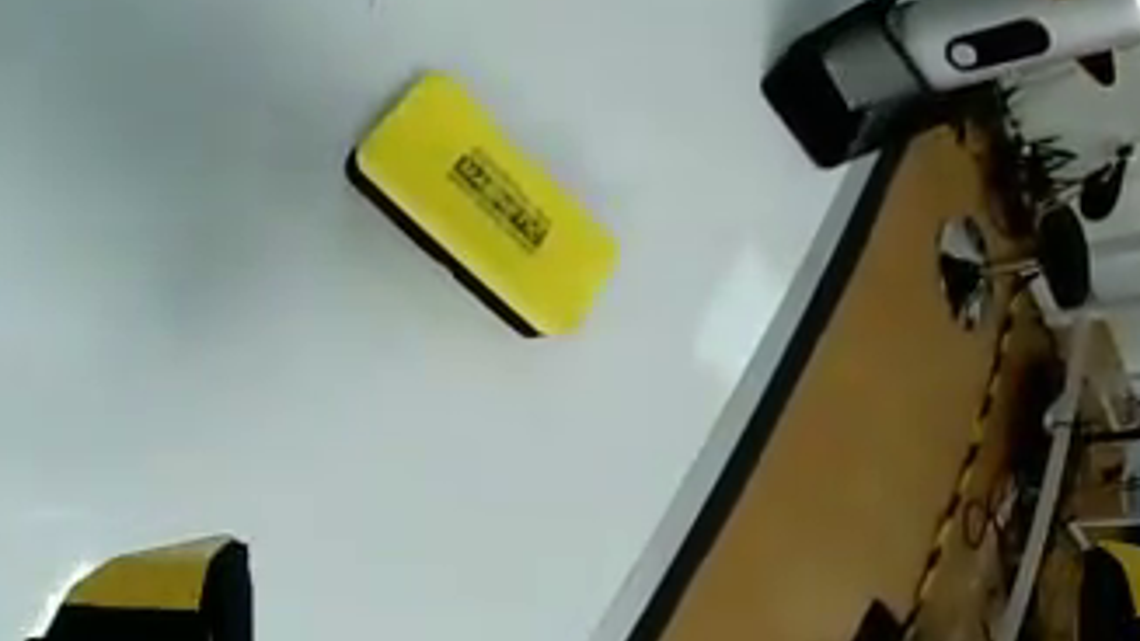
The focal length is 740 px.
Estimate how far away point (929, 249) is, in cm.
210.5
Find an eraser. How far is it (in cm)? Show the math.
Position in the image: (482, 207)
Edge pixels: (383, 107), (588, 312)
Apparent size = sqrt((588 - 383)^2 + (312 - 107)^2) = 290 px
Physical size ≈ 11.2 cm
Depth = focal length * physical size / apparent size = 740 * 11.2 / 290 = 28.6 cm
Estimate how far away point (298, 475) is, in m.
0.23
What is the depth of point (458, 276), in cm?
28.4
